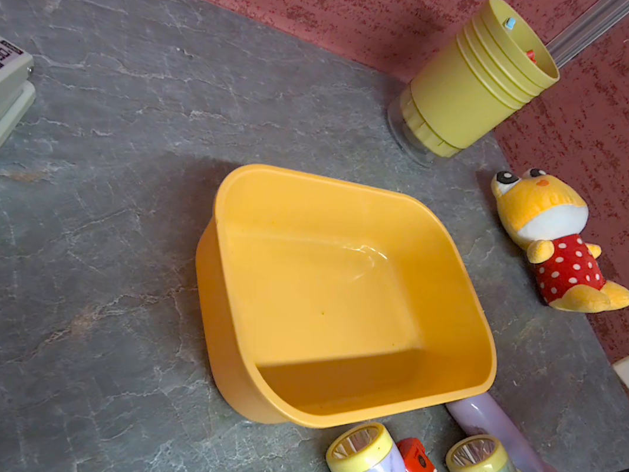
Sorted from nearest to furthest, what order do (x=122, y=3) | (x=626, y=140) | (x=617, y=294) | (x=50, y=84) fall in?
1. (x=50, y=84)
2. (x=122, y=3)
3. (x=617, y=294)
4. (x=626, y=140)

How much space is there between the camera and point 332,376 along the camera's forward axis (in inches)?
12.17

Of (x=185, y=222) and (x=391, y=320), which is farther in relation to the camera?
(x=391, y=320)

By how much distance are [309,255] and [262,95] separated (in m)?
0.18

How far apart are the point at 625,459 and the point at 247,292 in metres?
0.54

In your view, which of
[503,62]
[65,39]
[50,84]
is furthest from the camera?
[503,62]

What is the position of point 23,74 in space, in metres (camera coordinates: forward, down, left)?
(0.237, -0.098, 0.188)

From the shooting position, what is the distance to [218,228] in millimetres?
229

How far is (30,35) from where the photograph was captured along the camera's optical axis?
28.7 cm

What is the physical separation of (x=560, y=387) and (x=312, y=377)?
1.258 ft

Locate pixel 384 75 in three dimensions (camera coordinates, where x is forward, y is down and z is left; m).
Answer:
(0.640, -0.220, -0.096)

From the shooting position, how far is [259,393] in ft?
0.65

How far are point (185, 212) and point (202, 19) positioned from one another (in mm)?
239

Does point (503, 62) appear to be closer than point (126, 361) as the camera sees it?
No

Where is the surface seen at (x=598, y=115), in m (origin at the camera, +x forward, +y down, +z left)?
(0.749, -0.177, -0.448)

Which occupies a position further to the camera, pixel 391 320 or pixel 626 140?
pixel 626 140

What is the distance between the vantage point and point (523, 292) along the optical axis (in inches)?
23.05

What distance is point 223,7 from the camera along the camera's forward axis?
46.3 centimetres

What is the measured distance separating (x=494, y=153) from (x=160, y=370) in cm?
69.8

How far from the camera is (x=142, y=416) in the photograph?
21.2cm

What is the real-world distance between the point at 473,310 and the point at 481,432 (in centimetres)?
10.1

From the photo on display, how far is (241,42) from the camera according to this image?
0.45 metres

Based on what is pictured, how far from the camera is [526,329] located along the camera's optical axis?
0.54 metres
